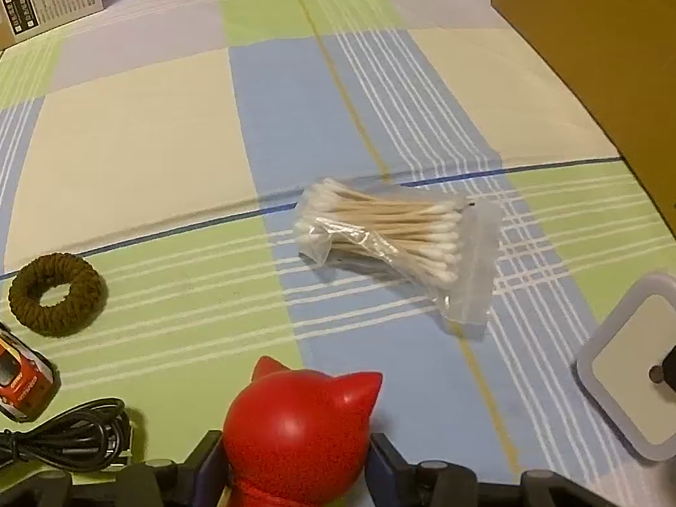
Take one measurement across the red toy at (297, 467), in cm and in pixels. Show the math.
True span ≈ 3.8 cm
Edges: (225, 451), (355, 480)
Span in pixels = sqrt((355 - 225)^2 + (480 - 451)^2) = 133 px
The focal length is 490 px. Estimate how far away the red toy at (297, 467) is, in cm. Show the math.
Distance = focal length * true span / span in pixels = 490 * 3.8 / 133 = 14.0 cm
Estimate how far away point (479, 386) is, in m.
0.197
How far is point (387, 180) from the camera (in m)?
0.254
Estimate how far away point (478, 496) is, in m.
0.093
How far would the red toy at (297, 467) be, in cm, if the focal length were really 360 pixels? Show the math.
Distance = focal length * true span / span in pixels = 360 * 3.8 / 133 = 10.3 cm
